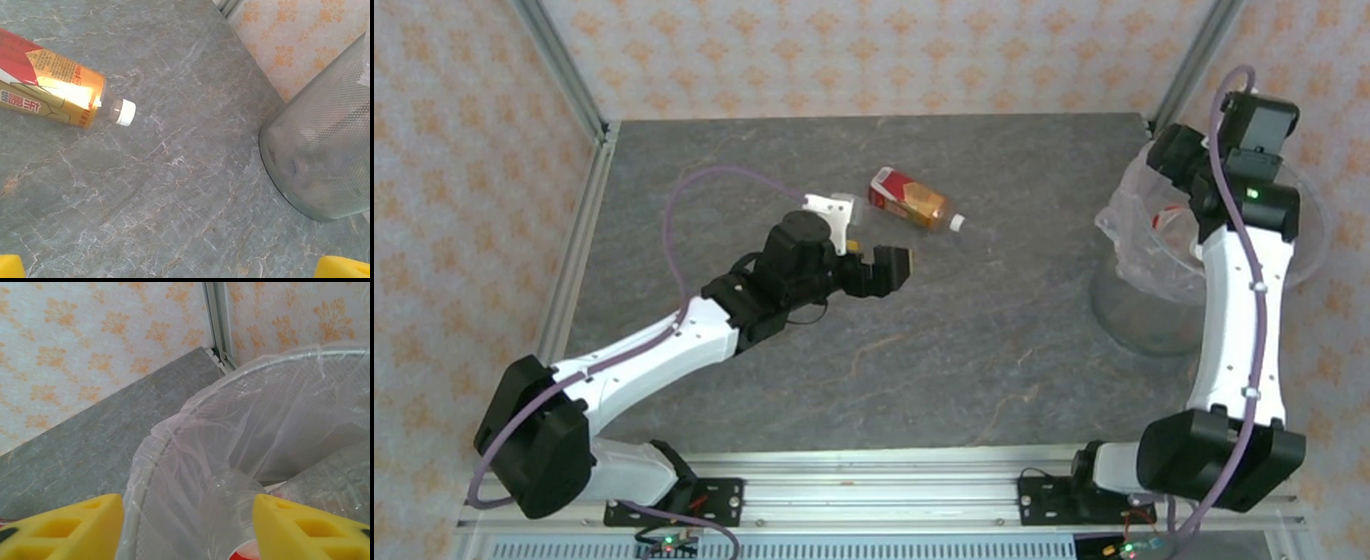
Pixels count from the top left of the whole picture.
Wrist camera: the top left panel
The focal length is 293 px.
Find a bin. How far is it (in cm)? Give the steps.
Location: (325, 168)
Edges: (307, 86), (369, 209)
Apparent size = sqrt((369 - 307)^2 + (209 - 86)^2) = 138 px
True size: about 20.3 cm
Distance from the camera = focal length * true size / apparent size = 293 * 20.3 / 138 = 43.1 cm
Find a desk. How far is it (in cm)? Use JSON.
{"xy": [154, 205], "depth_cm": 34.8}
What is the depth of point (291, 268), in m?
0.403
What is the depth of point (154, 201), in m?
0.350
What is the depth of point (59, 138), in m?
0.331
